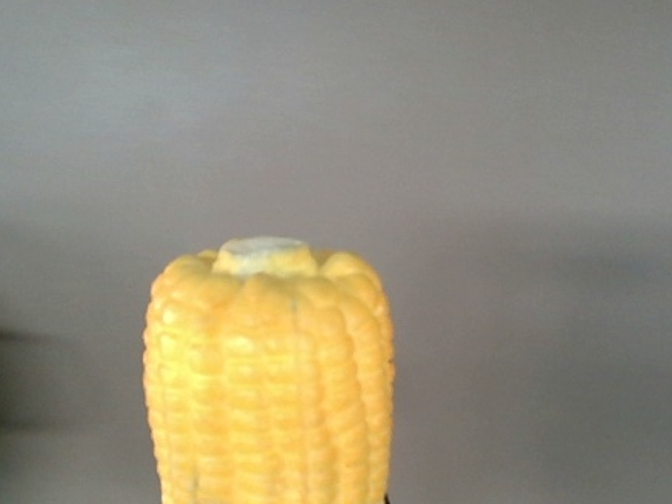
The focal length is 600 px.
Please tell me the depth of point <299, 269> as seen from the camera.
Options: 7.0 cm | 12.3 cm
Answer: 12.3 cm
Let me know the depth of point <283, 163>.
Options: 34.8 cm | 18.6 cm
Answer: 34.8 cm
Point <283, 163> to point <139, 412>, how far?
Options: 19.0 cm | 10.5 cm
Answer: 19.0 cm
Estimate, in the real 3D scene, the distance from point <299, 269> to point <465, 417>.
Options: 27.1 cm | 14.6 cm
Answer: 27.1 cm
